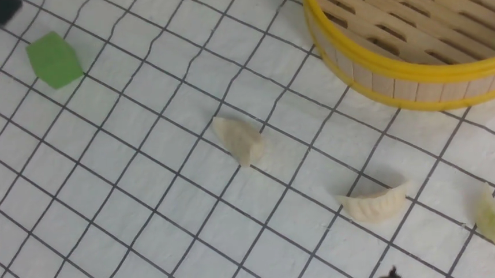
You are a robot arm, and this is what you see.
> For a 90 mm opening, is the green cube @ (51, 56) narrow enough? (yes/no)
Yes
